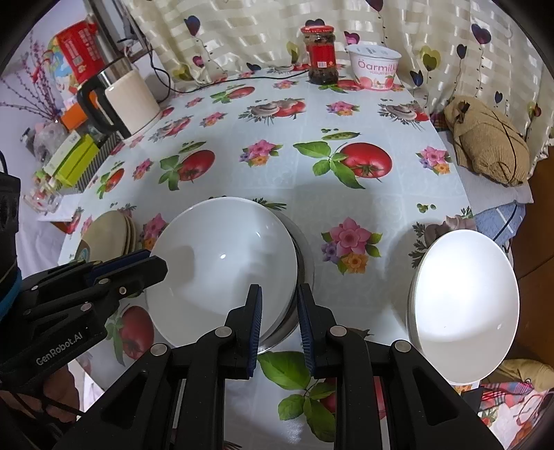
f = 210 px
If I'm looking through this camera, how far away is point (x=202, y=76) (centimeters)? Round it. 49
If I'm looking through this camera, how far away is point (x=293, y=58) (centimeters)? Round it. 42
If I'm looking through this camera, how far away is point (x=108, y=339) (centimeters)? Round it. 19
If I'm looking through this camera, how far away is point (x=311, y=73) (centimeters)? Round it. 35
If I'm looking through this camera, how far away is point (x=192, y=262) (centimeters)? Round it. 16
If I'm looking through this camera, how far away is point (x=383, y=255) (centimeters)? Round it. 18
